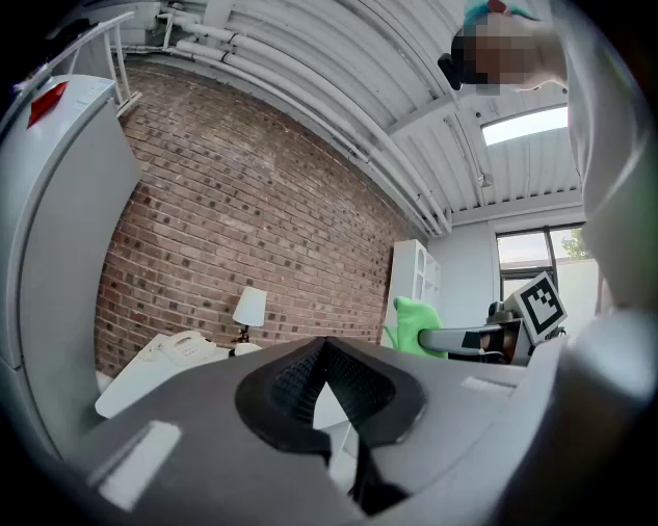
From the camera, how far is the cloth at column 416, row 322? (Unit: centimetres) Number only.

20.4

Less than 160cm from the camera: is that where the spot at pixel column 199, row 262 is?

Yes

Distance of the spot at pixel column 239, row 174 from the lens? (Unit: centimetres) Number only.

84.0

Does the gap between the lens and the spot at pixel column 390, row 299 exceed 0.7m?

Yes

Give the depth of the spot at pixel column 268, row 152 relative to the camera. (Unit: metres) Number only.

0.961

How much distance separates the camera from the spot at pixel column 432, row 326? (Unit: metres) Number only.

0.190

